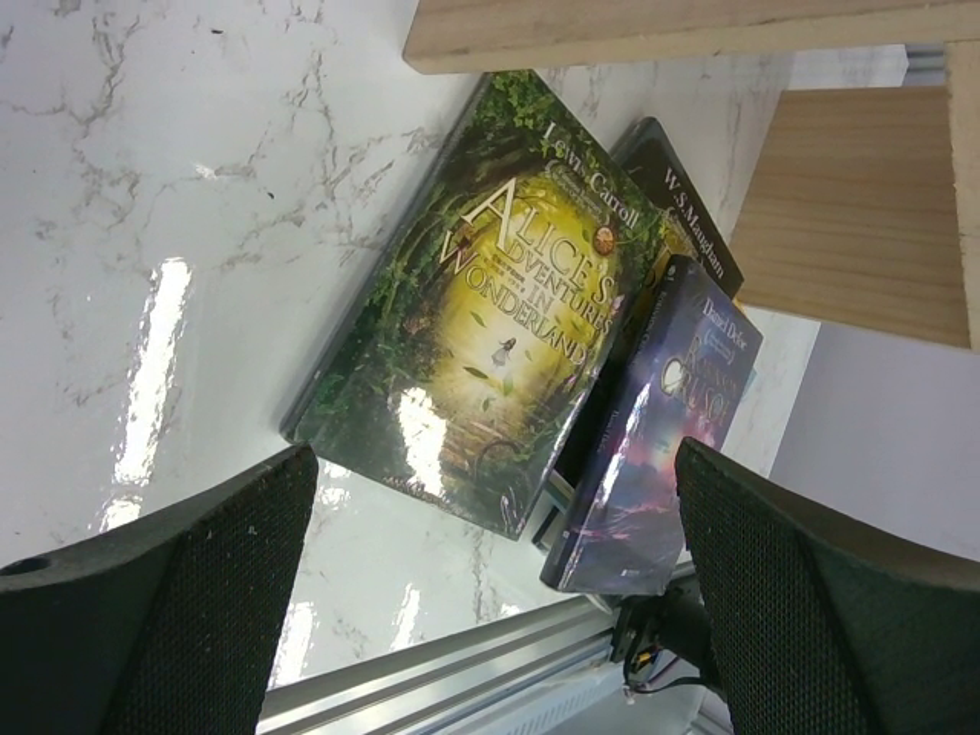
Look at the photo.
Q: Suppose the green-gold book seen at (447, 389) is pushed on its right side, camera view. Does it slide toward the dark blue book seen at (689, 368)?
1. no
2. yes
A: 1. no
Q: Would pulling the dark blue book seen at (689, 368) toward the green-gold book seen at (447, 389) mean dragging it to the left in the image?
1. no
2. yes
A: 2. yes
